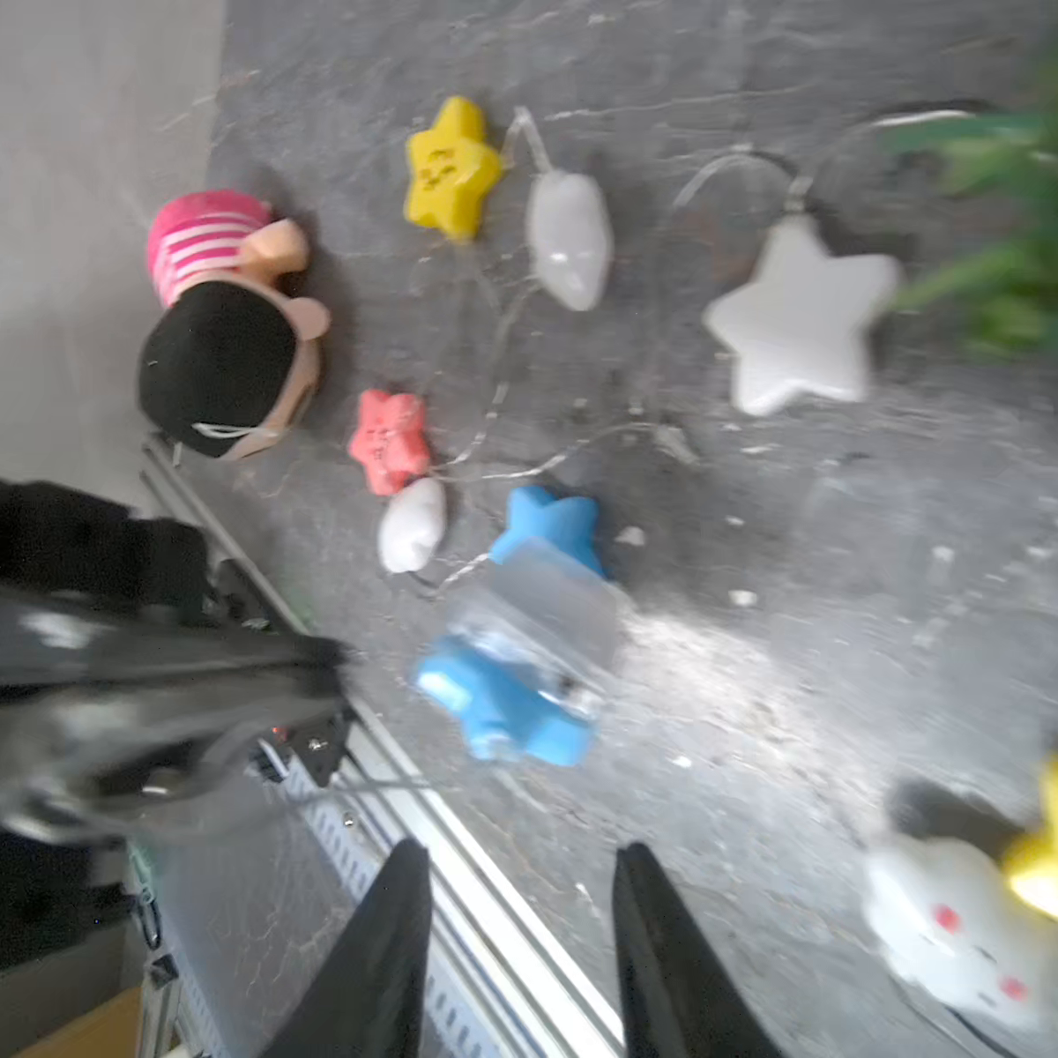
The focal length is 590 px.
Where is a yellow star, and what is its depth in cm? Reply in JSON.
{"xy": [456, 167], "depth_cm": 28.6}
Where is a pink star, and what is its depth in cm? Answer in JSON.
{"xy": [391, 450], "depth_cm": 33.4}
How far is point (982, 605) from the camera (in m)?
0.180
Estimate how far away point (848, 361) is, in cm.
18.6
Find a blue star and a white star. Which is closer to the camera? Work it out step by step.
Blue star: at (550, 519), depth ~ 26.4 cm
White star: at (791, 321), depth ~ 19.5 cm
Comparison: 19.5 < 26.4
Answer: white star
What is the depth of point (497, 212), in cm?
29.3
